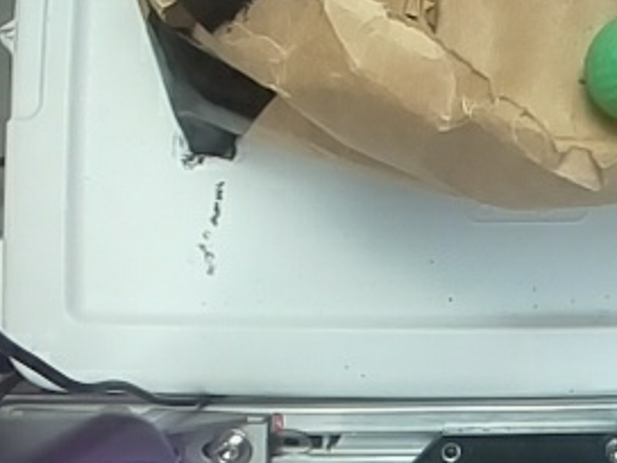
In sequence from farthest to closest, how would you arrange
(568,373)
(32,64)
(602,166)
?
(32,64) > (568,373) > (602,166)

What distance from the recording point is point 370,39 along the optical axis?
0.172m

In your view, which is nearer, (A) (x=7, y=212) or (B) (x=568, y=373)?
(B) (x=568, y=373)

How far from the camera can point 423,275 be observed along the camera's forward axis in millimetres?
286

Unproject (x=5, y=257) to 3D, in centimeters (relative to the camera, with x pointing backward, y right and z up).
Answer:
(-31.7, -12.1, -1.0)

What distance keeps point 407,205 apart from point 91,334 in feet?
0.439

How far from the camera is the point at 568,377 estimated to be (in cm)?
27.3

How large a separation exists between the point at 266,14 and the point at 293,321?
0.141 metres

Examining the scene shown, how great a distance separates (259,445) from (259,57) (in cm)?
15.7

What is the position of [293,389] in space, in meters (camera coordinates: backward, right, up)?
(-0.293, -0.006, -0.060)

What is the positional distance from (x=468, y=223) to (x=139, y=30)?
6.05 inches

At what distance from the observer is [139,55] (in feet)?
1.022

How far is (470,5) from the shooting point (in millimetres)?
286

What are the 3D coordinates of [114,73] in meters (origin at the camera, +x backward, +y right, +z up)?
(-0.313, -0.079, 0.064)

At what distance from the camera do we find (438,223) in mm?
286

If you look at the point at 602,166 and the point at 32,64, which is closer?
the point at 602,166

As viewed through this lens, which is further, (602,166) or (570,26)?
(570,26)

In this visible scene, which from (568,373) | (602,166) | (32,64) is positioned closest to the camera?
(602,166)

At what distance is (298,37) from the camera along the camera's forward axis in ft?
0.591

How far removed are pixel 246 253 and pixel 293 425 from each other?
0.068 m

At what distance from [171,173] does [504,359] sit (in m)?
0.149

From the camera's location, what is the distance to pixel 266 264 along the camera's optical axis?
11.71 inches

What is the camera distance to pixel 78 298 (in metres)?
0.311
